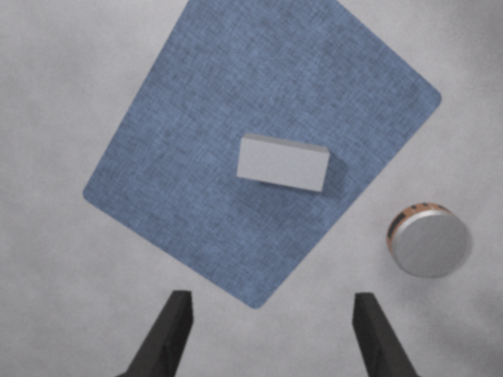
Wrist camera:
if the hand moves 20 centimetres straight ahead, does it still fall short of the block yes
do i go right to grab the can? yes
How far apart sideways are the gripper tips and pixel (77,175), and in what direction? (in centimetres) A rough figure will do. 24 to the left
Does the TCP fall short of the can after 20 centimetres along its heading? yes
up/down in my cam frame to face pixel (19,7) up
